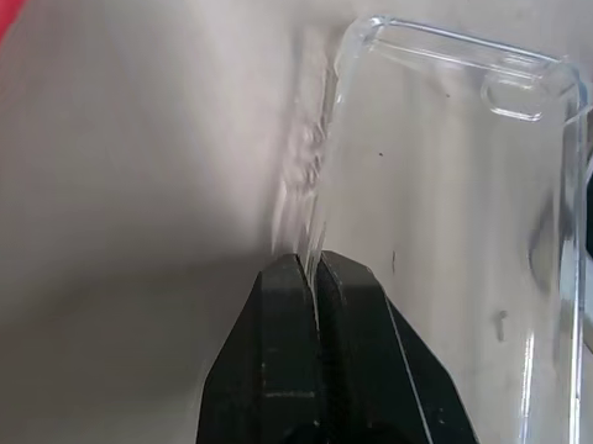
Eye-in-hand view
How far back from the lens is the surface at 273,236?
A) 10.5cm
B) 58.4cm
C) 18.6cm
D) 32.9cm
A
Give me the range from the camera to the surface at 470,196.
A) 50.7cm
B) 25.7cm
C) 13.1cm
C
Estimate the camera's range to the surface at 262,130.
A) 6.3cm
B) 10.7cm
B
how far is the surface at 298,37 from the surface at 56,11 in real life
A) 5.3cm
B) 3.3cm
A
